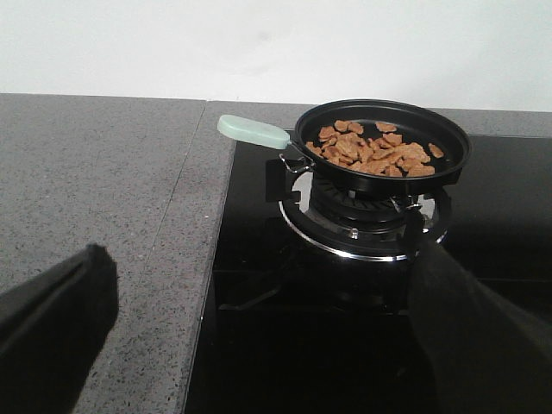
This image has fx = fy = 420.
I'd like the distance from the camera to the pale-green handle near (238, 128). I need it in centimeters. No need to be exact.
35 centimeters
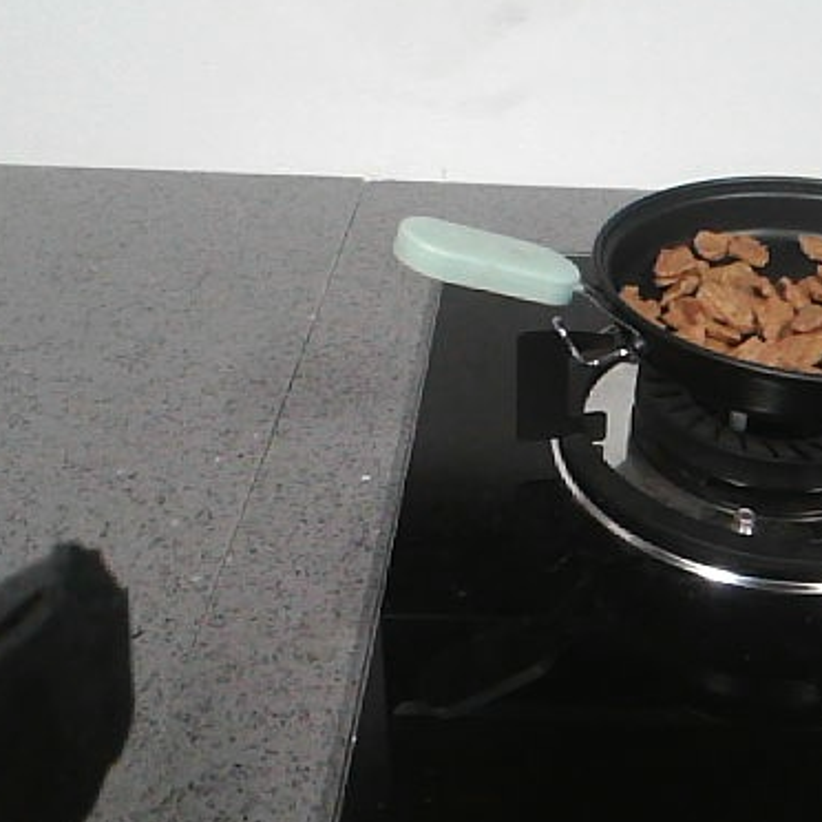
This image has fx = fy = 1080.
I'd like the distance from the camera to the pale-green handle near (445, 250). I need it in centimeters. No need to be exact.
34 centimeters
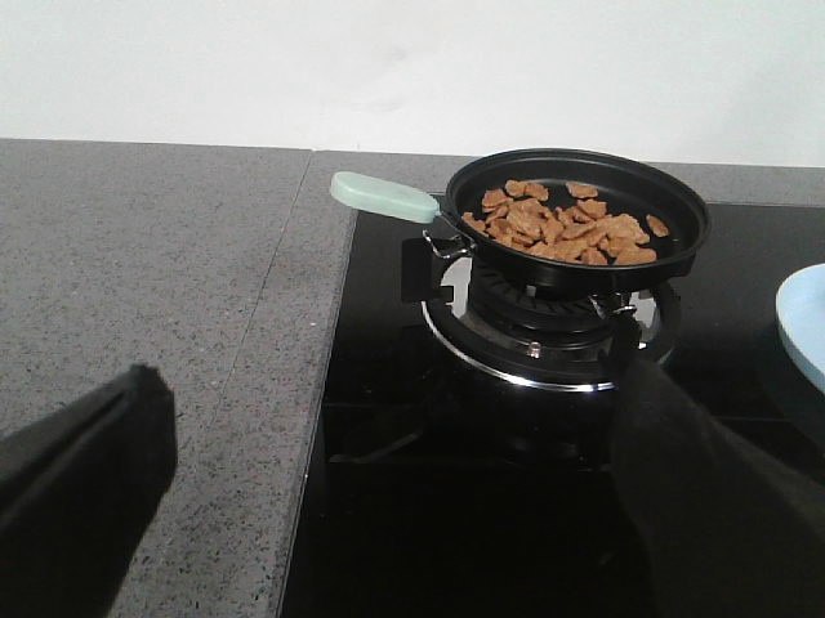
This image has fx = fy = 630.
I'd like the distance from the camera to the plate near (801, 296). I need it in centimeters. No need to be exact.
44 centimeters
